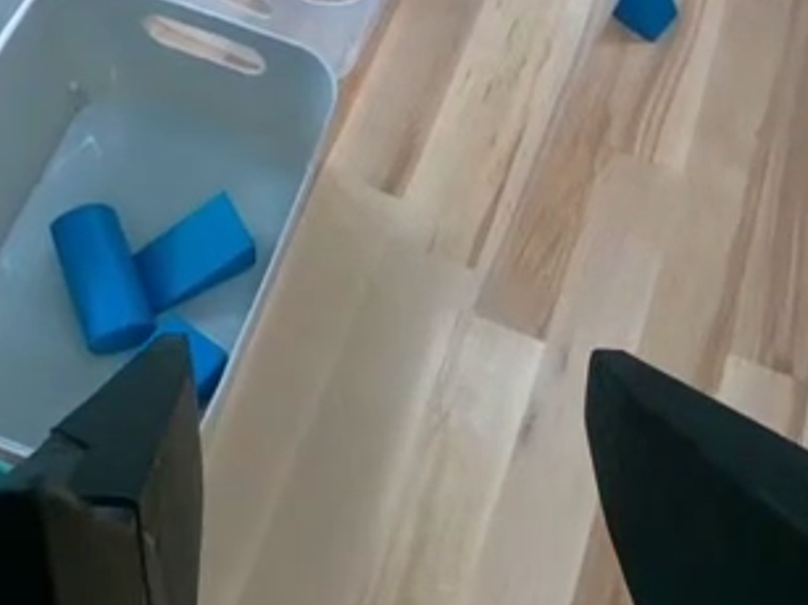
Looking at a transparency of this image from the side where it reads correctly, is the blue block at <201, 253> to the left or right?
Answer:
Left
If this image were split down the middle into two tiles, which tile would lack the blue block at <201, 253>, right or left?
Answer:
Right
